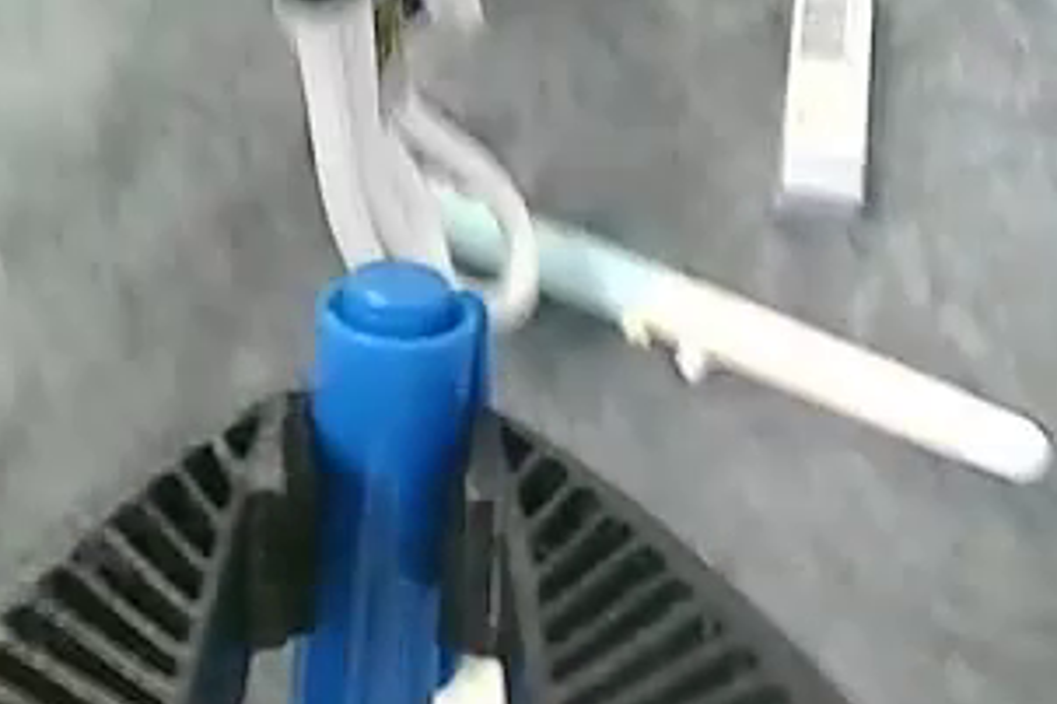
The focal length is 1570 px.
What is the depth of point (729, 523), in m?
0.293
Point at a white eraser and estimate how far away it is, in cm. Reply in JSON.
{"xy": [831, 8], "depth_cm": 32.3}
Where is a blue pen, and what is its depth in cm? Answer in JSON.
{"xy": [397, 387], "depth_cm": 12.1}
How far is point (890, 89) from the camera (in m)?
0.321
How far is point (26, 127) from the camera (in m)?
0.324
